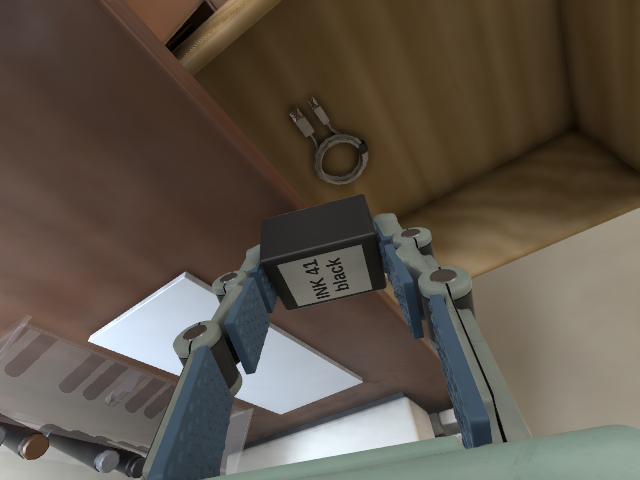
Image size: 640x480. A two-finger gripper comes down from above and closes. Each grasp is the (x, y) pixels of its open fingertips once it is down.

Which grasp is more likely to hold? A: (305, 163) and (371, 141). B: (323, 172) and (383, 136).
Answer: A

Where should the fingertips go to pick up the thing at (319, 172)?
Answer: [[307, 160], [369, 140]]

